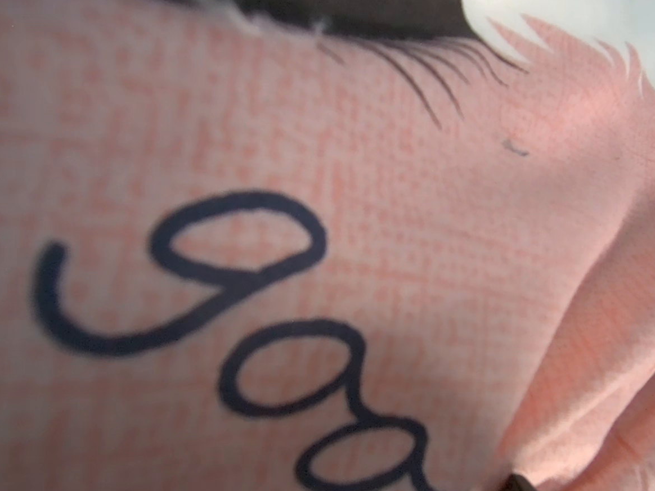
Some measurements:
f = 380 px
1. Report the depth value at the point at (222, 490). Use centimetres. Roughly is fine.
7
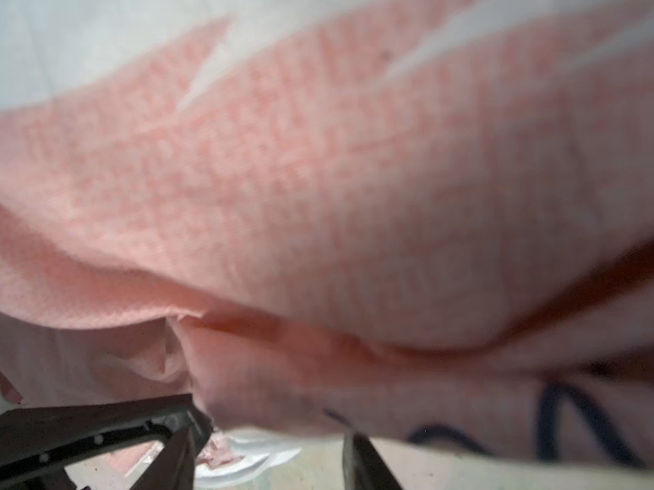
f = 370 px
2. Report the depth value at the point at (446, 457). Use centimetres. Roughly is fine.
14
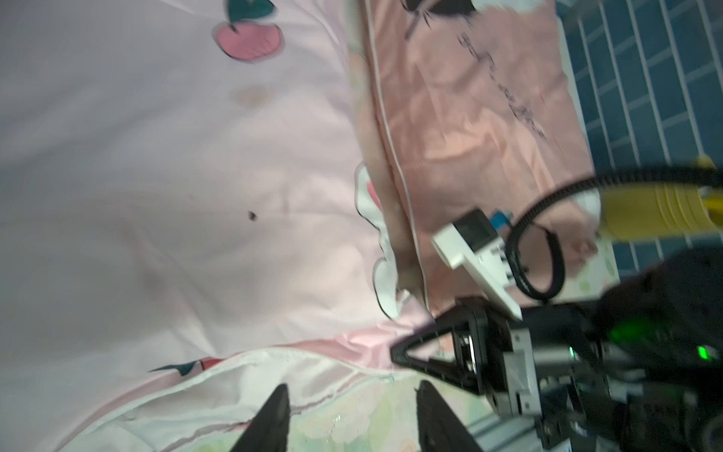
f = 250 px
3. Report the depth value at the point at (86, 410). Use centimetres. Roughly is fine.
13
